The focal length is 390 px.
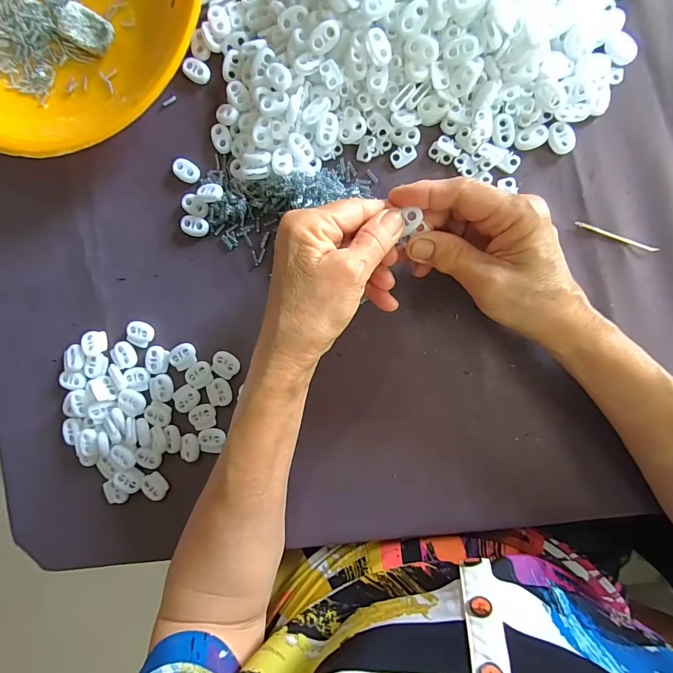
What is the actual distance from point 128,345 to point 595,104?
1.277ft

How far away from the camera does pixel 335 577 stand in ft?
1.000

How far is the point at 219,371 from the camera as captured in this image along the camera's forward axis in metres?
0.306

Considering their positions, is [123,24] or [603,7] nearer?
[603,7]

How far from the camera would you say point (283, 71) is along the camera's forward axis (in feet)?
0.882

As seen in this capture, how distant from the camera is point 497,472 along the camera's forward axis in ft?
0.933

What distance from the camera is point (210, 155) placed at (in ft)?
1.014

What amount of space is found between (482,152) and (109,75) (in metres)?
0.300

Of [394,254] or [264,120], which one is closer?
[394,254]

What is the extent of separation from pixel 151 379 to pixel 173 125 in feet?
0.672

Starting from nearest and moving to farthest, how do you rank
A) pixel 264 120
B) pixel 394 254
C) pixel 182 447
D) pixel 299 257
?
1. pixel 299 257
2. pixel 394 254
3. pixel 264 120
4. pixel 182 447

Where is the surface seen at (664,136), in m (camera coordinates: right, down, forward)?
(0.228, -0.139, 0.269)

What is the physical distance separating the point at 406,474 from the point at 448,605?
0.094 metres

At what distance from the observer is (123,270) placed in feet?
1.056

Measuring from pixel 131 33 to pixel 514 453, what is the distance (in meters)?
0.441

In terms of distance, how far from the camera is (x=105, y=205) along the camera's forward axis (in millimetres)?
323

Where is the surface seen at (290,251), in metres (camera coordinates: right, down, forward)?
(-0.025, -0.045, 0.207)

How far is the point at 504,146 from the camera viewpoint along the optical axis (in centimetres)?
27.7

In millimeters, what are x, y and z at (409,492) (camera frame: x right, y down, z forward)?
(55, 118, 293)

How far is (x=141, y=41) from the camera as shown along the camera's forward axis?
12.14 inches

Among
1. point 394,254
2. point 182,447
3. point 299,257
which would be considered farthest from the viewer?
point 182,447

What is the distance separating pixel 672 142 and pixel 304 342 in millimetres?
290

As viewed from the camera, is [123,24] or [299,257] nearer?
[299,257]
